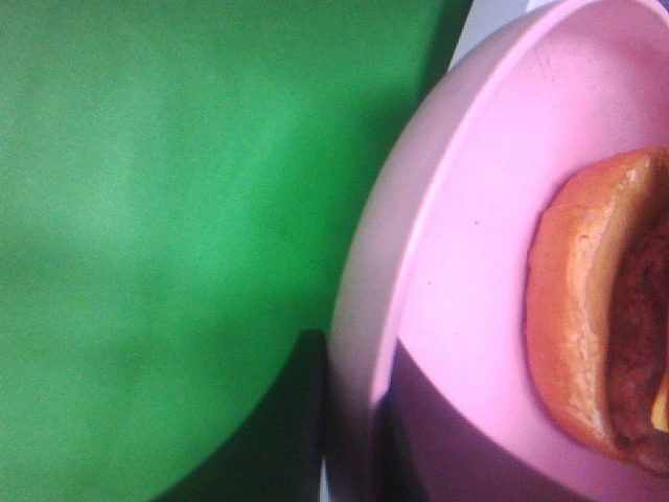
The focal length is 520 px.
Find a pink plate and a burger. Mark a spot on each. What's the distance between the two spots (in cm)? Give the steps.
Pink plate: at (460, 261), depth: about 14.4 cm
Burger: at (597, 315), depth: about 15.2 cm
Difference in the image plane: about 4.4 cm
Depth difference = 15.2 - 14.4 = 0.8 cm
Straight-line distance = sqrt(difference in the image plane^2 + depth difference^2) = sqrt(4.4^2 + 0.8^2) = 4.5 cm
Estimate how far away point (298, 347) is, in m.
0.105
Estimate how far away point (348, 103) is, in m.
0.193
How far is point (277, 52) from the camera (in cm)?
17.4
